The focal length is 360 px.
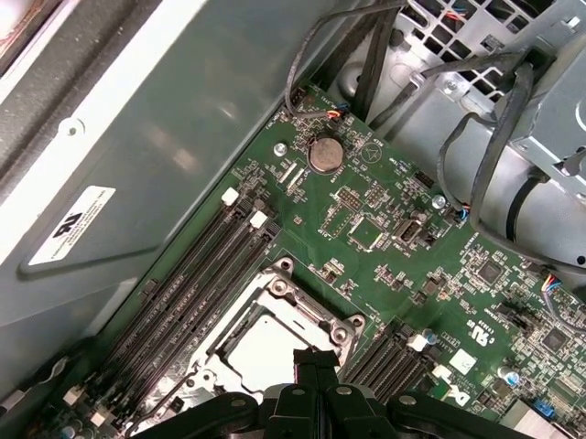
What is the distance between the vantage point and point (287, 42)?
0.163m

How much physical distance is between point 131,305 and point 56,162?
0.559 ft

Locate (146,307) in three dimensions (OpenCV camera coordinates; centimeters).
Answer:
(-8.9, 5.1, 22.0)

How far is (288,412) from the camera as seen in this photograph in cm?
9.5

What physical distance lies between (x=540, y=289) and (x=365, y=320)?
10.0 centimetres

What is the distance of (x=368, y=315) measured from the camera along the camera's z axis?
221mm

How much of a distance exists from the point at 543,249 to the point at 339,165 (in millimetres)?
145

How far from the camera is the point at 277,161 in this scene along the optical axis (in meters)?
0.219

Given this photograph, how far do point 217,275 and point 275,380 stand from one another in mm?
72

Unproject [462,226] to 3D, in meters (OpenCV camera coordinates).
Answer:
(0.103, 0.001, 0.219)

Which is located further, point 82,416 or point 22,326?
point 82,416

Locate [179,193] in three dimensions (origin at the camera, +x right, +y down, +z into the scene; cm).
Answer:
(-5.7, -1.5, 18.0)

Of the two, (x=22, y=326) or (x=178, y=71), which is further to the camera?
(x=22, y=326)

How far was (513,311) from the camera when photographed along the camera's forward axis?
0.213 metres

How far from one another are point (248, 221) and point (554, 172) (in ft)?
0.493

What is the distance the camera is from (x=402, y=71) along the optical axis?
0.768 feet

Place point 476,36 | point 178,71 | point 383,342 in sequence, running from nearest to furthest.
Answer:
point 178,71 → point 476,36 → point 383,342

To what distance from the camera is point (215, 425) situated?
0.299 ft

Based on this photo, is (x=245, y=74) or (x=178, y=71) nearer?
(x=178, y=71)

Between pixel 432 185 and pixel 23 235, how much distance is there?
0.665ft

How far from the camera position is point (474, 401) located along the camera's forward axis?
0.221 metres

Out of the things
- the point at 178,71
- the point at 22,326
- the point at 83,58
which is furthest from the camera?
the point at 22,326

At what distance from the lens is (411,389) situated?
217 mm
